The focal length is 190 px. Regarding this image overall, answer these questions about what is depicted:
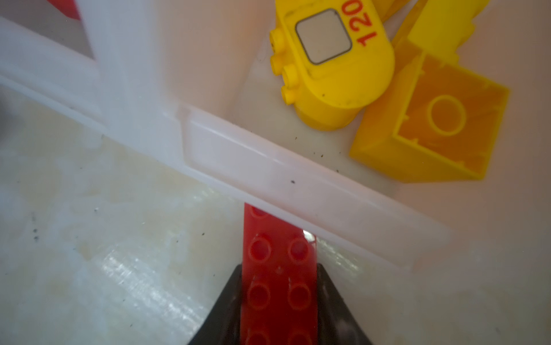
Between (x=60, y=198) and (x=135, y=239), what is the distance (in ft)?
0.15

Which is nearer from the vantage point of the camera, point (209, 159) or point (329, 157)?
point (209, 159)

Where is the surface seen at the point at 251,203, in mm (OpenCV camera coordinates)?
(-9, 12, 69)

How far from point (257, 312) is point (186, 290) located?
47 millimetres

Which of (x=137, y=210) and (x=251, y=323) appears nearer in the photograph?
(x=251, y=323)

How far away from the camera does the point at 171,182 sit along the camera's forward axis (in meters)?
0.10

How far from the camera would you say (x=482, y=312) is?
98mm

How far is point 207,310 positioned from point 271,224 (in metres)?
0.06

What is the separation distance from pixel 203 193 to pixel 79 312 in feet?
0.26

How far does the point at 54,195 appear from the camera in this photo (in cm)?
10.2

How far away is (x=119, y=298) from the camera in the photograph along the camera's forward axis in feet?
0.32

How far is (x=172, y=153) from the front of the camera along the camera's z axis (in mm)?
66

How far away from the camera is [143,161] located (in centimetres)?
10.6

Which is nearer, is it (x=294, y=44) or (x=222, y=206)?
(x=294, y=44)

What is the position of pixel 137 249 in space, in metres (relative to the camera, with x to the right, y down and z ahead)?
(-0.072, 0.040, 0.100)

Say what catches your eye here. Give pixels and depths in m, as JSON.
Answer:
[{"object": "yellow container", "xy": [376, 147], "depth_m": 0.078}, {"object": "oblong red lego", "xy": [278, 248], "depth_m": 0.079}]

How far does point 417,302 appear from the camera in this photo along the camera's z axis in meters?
0.10

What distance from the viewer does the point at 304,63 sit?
0.08 meters
